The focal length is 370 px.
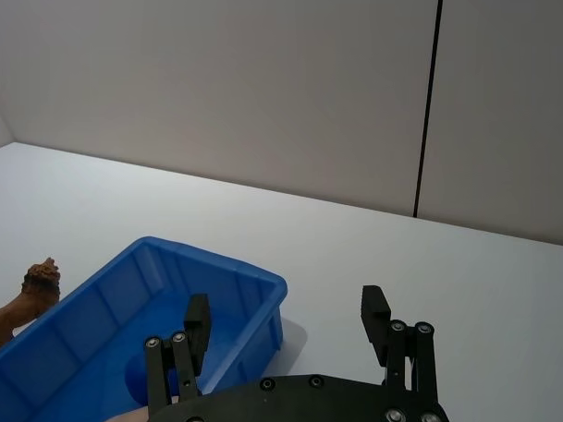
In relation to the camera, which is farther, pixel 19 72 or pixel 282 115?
pixel 19 72

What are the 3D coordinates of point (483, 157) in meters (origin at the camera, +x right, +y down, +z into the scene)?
(0.222, -0.059, 0.402)

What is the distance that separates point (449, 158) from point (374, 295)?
0.312 metres

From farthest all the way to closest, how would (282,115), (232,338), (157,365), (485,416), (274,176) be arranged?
(274,176)
(282,115)
(232,338)
(485,416)
(157,365)

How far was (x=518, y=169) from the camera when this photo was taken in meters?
0.391

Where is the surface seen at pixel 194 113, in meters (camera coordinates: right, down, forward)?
(-0.136, -0.153, 0.566)

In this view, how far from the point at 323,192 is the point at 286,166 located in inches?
2.63

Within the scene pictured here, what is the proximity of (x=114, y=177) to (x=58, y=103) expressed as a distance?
0.726ft

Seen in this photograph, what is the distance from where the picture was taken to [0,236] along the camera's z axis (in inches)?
21.49

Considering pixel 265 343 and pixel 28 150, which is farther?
pixel 28 150

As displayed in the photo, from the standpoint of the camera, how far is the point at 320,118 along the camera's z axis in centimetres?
47.2

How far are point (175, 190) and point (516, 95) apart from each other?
0.479 metres

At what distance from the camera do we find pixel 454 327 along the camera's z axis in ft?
1.103

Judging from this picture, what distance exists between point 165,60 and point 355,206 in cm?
35.4

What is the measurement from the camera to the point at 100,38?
57.0cm

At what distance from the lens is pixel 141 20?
0.517 metres

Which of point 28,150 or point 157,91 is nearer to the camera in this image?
point 157,91

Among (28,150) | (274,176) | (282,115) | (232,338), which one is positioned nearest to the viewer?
(232,338)

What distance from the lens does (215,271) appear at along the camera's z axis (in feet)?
1.116

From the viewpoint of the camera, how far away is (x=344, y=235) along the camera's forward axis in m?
0.462

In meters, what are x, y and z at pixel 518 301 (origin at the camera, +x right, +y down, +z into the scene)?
(0.227, 0.087, 0.351)

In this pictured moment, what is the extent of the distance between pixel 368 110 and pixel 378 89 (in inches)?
1.11

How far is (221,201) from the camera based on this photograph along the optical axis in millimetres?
556
